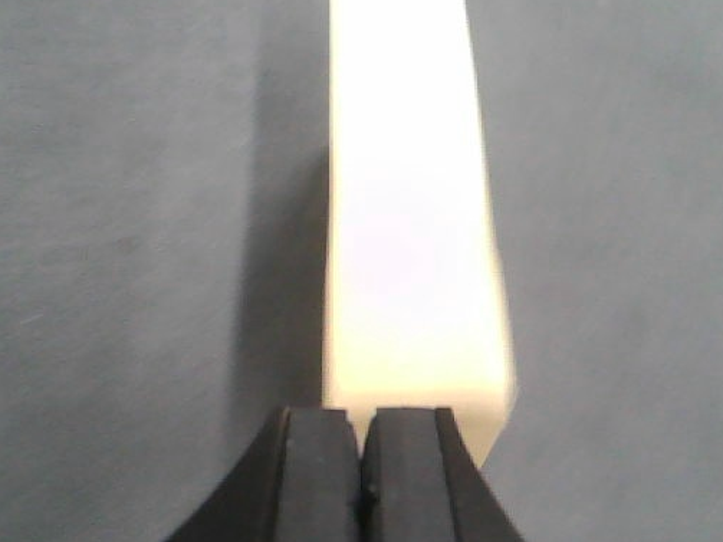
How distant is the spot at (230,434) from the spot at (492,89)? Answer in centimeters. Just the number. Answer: 27.4
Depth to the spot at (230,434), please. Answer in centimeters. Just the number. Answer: 33.0
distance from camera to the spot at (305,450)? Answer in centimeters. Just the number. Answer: 9.8
